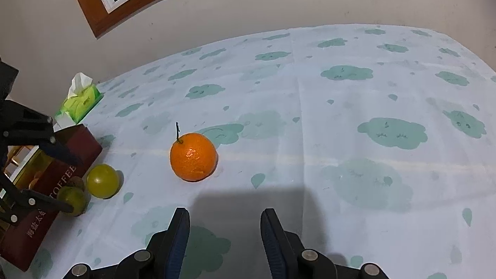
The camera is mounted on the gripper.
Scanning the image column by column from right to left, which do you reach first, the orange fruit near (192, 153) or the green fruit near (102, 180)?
The orange fruit
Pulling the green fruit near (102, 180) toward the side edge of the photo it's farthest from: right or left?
Right
